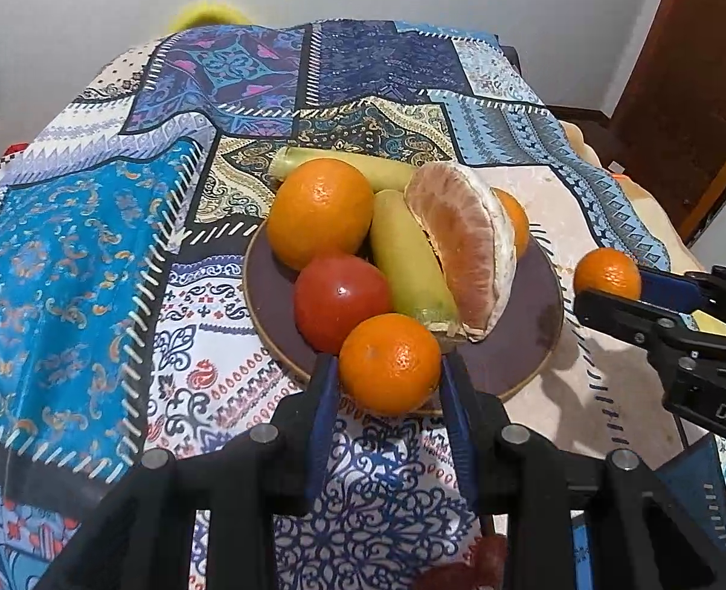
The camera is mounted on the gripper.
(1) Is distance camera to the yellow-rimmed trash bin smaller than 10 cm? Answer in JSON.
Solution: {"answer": null}
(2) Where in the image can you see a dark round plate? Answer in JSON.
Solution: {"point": [518, 357]}
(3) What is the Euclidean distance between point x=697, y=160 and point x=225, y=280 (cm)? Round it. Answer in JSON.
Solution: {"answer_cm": 206}
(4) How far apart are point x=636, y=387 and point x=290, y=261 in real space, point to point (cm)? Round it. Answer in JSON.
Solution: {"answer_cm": 24}
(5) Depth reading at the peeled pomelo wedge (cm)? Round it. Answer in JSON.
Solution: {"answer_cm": 19}
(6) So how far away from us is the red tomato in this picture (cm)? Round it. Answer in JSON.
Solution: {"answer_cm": 16}
